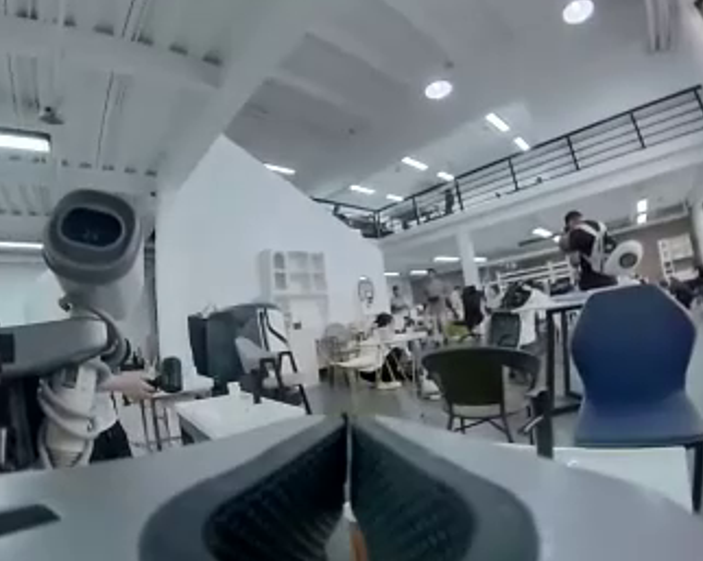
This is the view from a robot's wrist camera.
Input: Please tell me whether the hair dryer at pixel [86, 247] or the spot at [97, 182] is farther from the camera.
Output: spot at [97, 182]
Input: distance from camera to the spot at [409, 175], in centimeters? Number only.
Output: 792.8
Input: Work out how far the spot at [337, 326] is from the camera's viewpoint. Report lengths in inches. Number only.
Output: 173.3
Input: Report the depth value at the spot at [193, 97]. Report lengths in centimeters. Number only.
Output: 210.6
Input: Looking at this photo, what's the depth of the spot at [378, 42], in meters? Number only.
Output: 5.486
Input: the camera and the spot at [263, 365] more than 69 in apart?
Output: yes
